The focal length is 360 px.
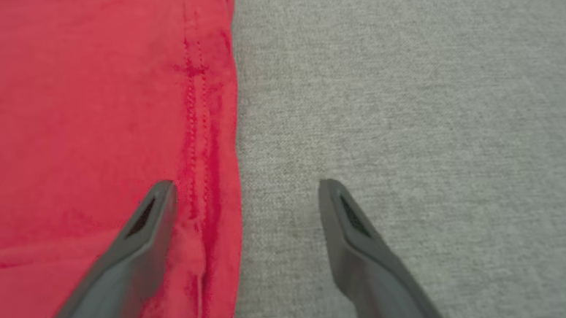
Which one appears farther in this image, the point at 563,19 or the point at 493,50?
the point at 563,19

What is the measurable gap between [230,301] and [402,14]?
151 mm

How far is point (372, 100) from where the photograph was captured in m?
0.14

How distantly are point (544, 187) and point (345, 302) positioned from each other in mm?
77

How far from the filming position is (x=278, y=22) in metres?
0.17

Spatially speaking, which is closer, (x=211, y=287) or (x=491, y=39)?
(x=211, y=287)

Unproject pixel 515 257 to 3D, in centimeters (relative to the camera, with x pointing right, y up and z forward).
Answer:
(6.5, -2.8, 11.0)

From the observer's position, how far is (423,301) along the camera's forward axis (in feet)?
0.23

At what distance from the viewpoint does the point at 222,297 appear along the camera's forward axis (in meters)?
0.10

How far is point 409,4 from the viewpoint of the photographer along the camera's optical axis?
184mm

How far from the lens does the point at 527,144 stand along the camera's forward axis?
5.32 inches

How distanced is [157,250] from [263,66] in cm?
9.2

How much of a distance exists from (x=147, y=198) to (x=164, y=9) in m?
0.11

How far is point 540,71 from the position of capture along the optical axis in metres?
0.16

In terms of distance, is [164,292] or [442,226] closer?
[164,292]

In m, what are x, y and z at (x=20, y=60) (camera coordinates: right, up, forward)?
(-0.113, 0.043, 0.142)

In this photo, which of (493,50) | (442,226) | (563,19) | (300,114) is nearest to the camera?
(442,226)

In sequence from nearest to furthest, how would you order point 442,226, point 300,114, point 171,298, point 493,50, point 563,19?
point 171,298 → point 442,226 → point 300,114 → point 493,50 → point 563,19

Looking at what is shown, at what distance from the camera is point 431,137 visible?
0.438 feet

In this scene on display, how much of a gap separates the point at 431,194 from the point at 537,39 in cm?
10.7

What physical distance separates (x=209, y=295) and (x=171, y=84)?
0.260 ft

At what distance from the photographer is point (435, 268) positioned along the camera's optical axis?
10.6 centimetres

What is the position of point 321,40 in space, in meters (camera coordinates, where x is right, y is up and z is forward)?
(0.017, 0.052, 0.162)
